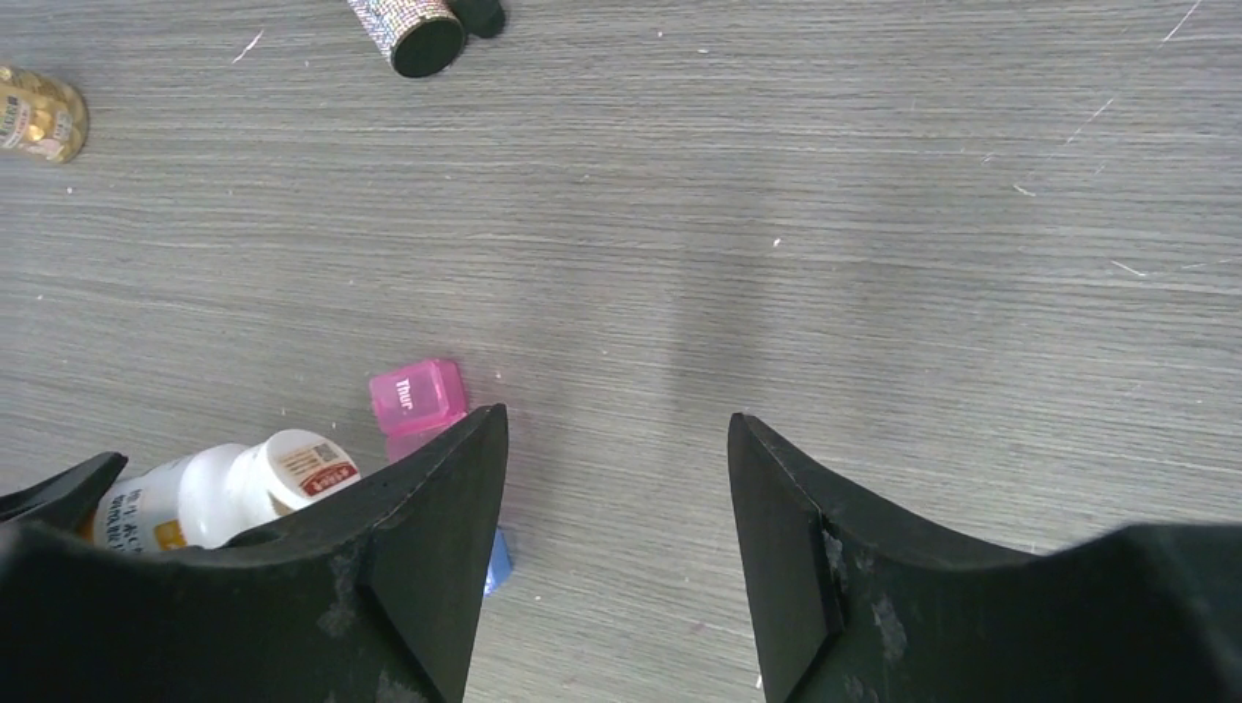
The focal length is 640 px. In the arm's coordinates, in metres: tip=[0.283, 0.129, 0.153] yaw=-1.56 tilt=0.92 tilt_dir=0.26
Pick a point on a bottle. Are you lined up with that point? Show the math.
Bottle: at (40, 103)
Spot straight below the gripper: (713, 391)
Gap right in the picture: about -0.382 m
Gap up in the picture: about 0.158 m
Picture right, in the arm's axes = (cos(yaw), sin(yaw)) = (cos(-1.56), sin(-1.56)) = (0.011, -1.000)
Picture up, in the arm's axes = (-sin(yaw), cos(yaw)) = (1.000, 0.011)
Move = gap right * picture right + gap up * picture up = -0.382 * (0.011, -1.000) + 0.158 * (1.000, 0.011) = (0.154, 0.384) m
New position = tip + move = (0.283, 0.129) + (0.154, 0.384) = (0.437, 0.513) m
Length of the move = sqrt(0.154^2 + 0.384^2) = 0.414 m
Lined up (within 0.02 m)? 0.414 >= 0.02, so no
